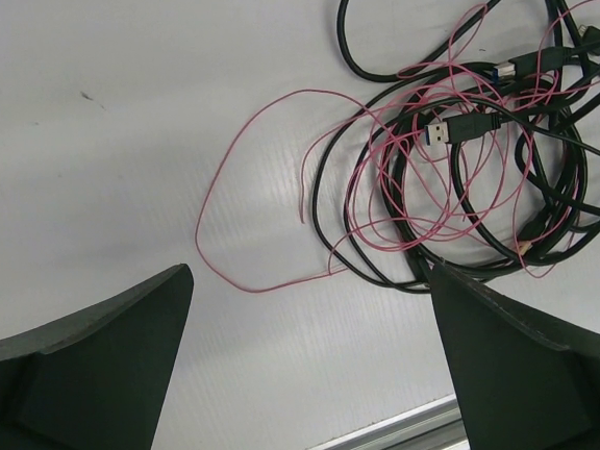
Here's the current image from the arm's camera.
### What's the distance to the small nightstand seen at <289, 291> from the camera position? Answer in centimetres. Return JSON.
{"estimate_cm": null}

